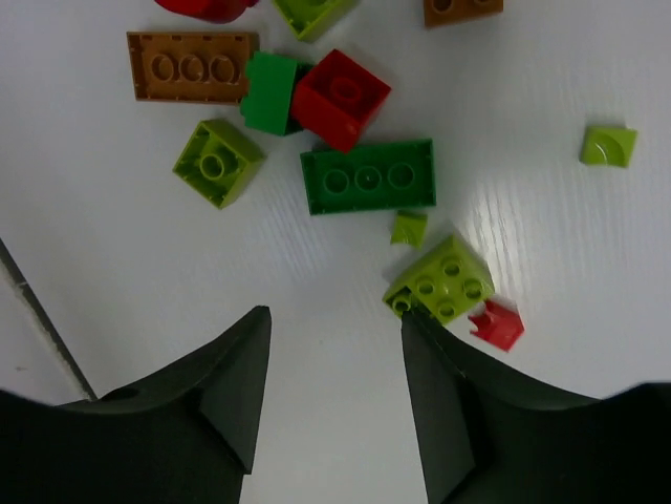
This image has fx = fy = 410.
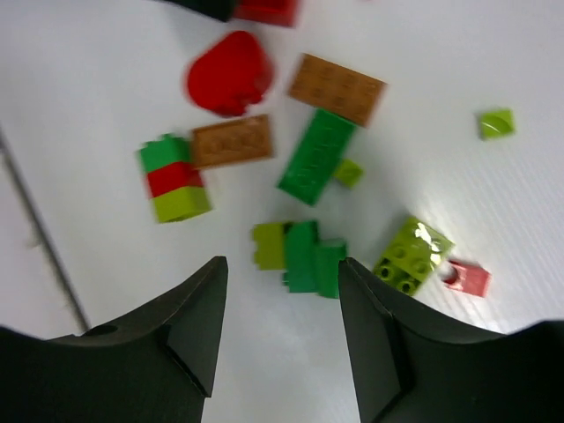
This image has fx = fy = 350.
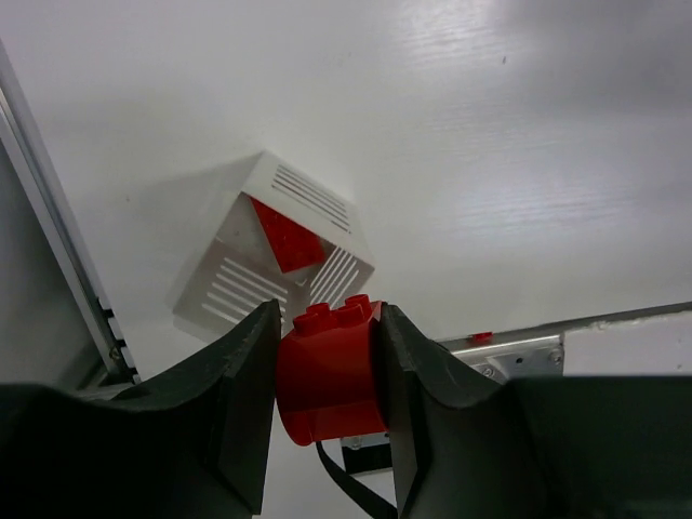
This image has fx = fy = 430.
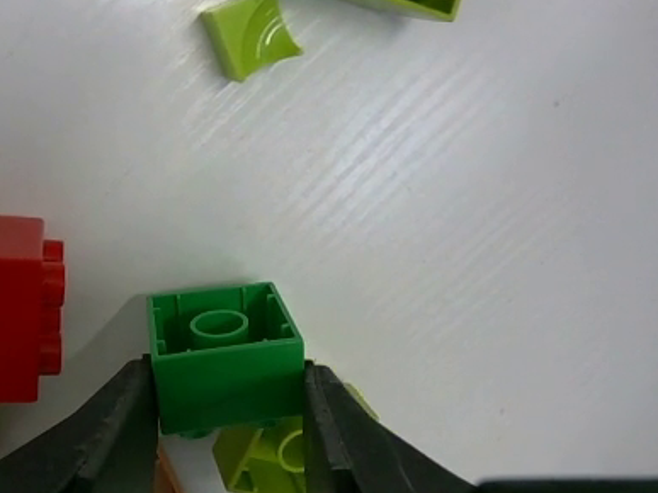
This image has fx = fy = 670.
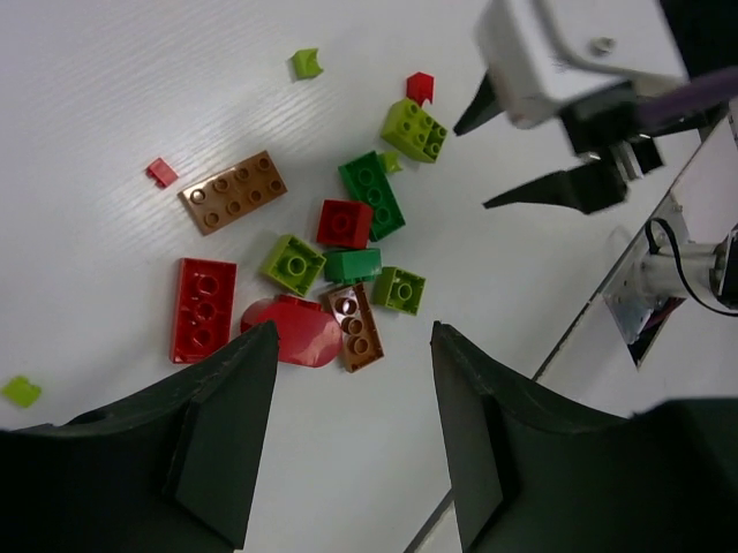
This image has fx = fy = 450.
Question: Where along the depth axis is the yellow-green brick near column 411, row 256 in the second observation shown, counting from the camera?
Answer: 8.7 in.

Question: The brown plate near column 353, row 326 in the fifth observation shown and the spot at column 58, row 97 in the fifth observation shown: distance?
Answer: 9.2 in.

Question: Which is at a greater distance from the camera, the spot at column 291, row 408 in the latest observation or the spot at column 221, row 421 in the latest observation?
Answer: The spot at column 291, row 408 in the latest observation.

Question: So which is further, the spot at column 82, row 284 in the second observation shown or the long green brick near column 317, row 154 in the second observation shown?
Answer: The spot at column 82, row 284 in the second observation shown.

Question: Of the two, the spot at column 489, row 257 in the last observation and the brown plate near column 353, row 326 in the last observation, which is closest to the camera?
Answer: The brown plate near column 353, row 326 in the last observation.

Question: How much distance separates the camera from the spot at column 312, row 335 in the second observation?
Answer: 10.2 in.

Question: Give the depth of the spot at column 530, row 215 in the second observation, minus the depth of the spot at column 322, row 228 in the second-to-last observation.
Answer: 1.6 in.

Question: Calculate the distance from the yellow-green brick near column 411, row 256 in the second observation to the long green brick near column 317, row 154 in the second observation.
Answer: 3.7 in.

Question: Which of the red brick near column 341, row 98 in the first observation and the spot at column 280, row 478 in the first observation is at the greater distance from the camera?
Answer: The spot at column 280, row 478 in the first observation.

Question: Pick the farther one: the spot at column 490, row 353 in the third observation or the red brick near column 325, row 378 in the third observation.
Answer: The spot at column 490, row 353 in the third observation.

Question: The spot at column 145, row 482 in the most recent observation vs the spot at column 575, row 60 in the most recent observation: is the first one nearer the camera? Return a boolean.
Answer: True

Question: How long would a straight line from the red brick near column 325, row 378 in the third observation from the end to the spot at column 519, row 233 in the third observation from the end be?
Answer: 9.7 in.

